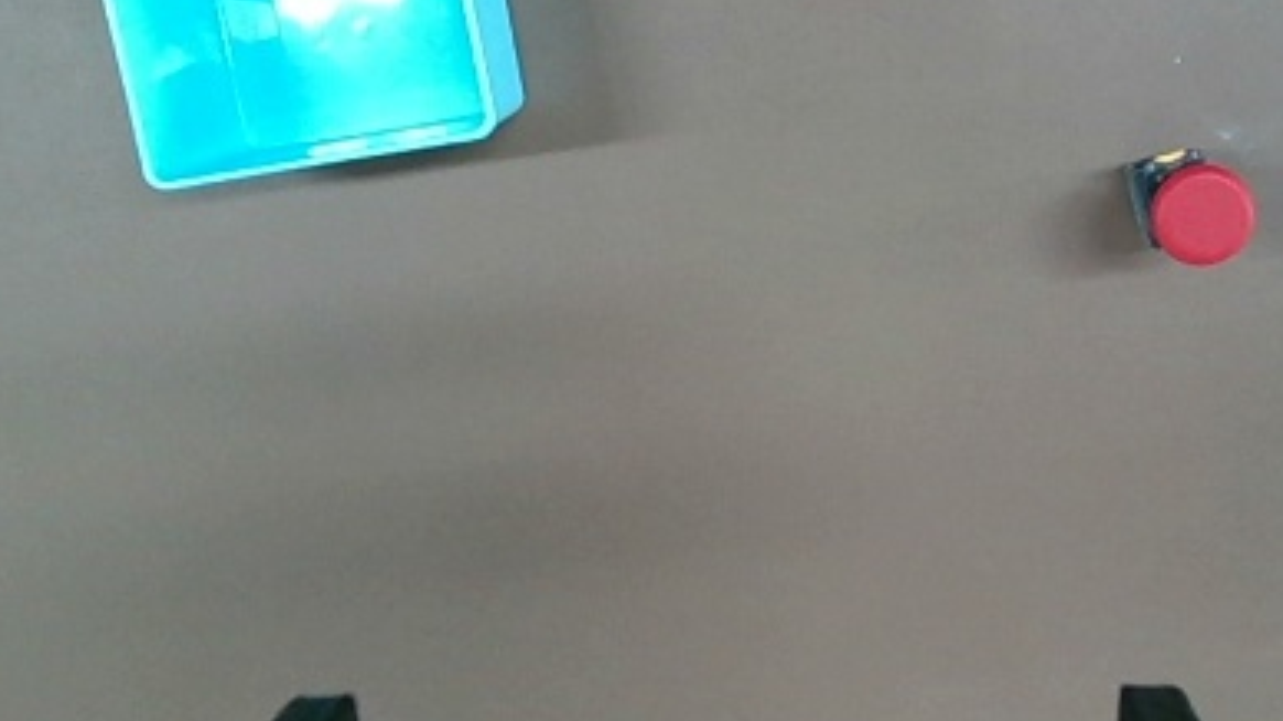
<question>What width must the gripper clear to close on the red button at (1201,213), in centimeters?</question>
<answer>3.9</answer>
